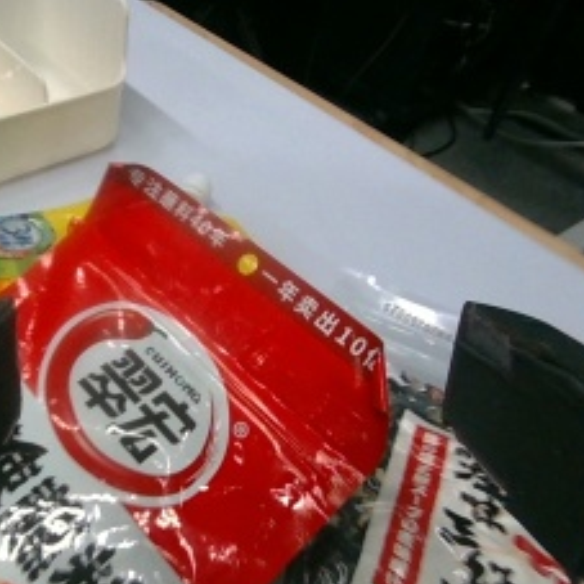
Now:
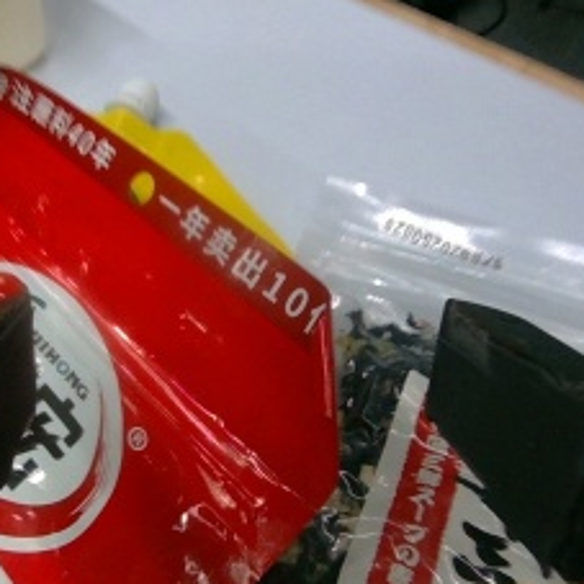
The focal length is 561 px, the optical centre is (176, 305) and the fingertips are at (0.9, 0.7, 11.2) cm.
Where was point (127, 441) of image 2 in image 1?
[232, 431]
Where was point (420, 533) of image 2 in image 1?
[417, 512]
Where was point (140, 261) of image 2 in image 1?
[244, 312]
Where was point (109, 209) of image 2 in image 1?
[221, 275]
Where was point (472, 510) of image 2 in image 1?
[449, 500]
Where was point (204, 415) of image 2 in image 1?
[291, 416]
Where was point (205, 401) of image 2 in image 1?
[292, 407]
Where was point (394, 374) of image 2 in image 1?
[395, 411]
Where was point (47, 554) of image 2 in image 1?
[168, 509]
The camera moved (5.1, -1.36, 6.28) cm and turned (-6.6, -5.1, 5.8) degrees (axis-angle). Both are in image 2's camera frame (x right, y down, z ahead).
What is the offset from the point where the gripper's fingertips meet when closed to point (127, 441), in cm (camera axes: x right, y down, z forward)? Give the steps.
In image 1: (232, 431)
Lens distortion: small
With the camera's turn undone = (232, 431) rotated by (6.6, 5.1, -5.8) degrees = (291, 357)
Parallax in x = 291 − 127 = 164 px
Pixels from centre = 291 − 176 = 115 px
Depth = (focal length × move right − pixels from centre × move ahead) ÷ parallax = (561 × 5.1 − 115 × 6.28) ÷ 164 = (2861.1 − 722.2) ÷ 164 = 2138.9 ÷ 164 = 13.0 cm
Right of the camera = (x − centre x) × depth ÷ focal length = (127 − 176) × 13.0 ÷ 561 = -1.1 cm
Down from the camera = (y − centre y) × depth ÷ focal length = (441 − 305) × 13.0 ÷ 561 = 3.2 cm
From the fingertips = (right, down, depth) − fingertips = (-1.1, 3.2, 13.0) − (0.9, 0.7, 11.2) = (-2.0, 2.5, 1.8) cm
Would closing now pinch that exact spot? no
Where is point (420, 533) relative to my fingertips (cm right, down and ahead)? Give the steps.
In image 1: (417, 512)
Lens distortion: small
With the camera's turn undone = (417, 512) rotated by (6.6, 5.1, -5.8) degrees = (486, 421)
Parallax in y = 421 − 533 = -112 px
Pixels from centre = 421 − 305 = 116 px
Depth = (focal length × move down − pixels from centre × move ahead) ÷ parallax = (561 × (-1.36) − 116 × 6.28) ÷ (-112) = (-762.96 − 728.48) ÷ (-112) = -1491.44 ÷ (-112) = 13.3 cm
Right of the camera = (x − centre x) × depth ÷ focal length = (420 − 176) × 13.3 ÷ 561 = 5.8 cm
Down from the camera = (y − centre y) × depth ÷ focal length = (533 − 305) × 13.3 ÷ 561 = 5.4 cm
From the fingertips = (right, down, depth) − fingertips = (5.8, 5.4, 13.3) − (0.9, 0.7, 11.2) = (4.9, 4.7, 2.1) cm
Would closing now pinch that exact spot? no
